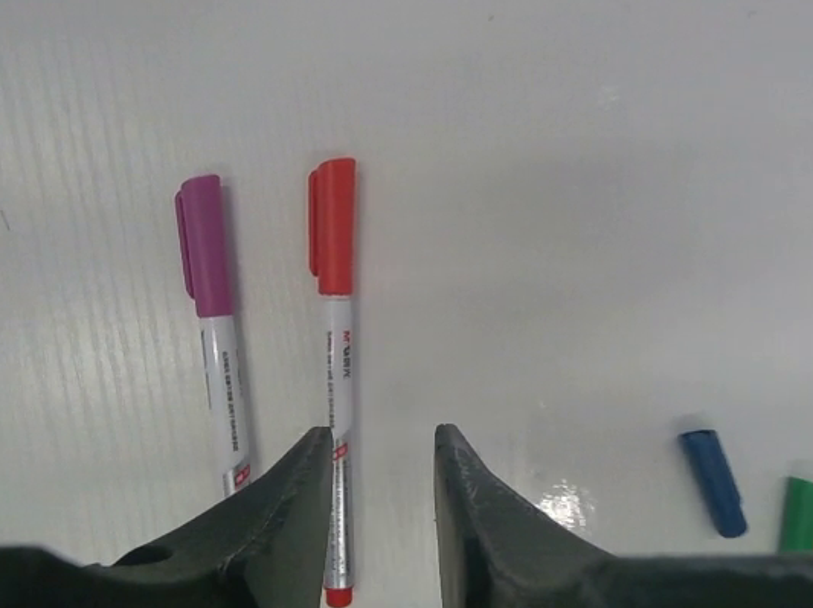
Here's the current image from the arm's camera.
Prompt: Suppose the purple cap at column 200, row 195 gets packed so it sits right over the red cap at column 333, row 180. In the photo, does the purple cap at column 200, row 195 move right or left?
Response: Right.

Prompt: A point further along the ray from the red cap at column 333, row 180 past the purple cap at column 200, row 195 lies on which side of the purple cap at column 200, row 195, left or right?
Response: Left.

